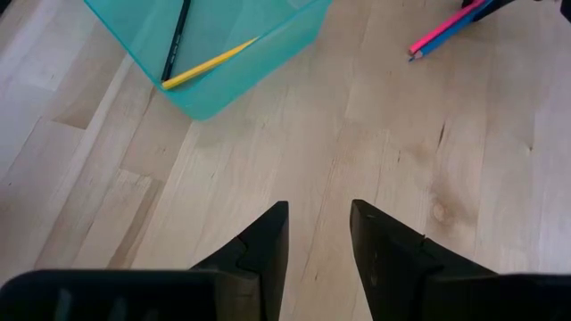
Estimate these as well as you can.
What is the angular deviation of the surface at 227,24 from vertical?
Approx. 90 degrees.
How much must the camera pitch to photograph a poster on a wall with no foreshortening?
Approx. 73 degrees.
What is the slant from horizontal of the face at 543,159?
Approx. 0 degrees.
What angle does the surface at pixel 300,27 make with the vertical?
Approx. 5 degrees.
